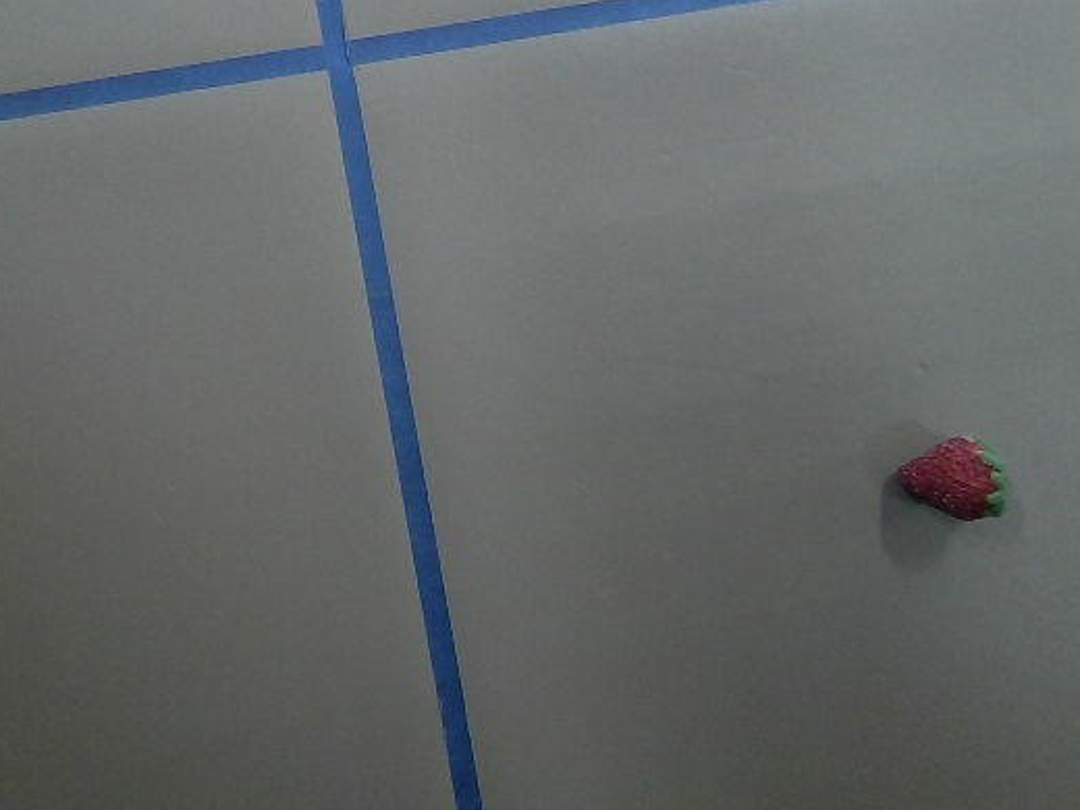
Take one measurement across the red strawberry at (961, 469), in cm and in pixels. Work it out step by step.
True span ≈ 2.9 cm
Opposite edges: (941, 510), (975, 441)
Span in pixels = √((975 - 941)² + (510 - 441)²) = 77 px
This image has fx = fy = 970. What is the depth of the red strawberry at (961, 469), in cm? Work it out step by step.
Depth = focal length · true span / span in pixels = 970 · 2.9 / 77 = 36.5 cm
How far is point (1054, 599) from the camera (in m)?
0.383
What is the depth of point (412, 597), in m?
0.368
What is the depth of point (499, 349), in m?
0.373
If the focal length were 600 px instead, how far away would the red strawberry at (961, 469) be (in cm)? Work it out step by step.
Depth = focal length · true span / span in pixels = 600 · 2.9 / 77 = 22.6 cm
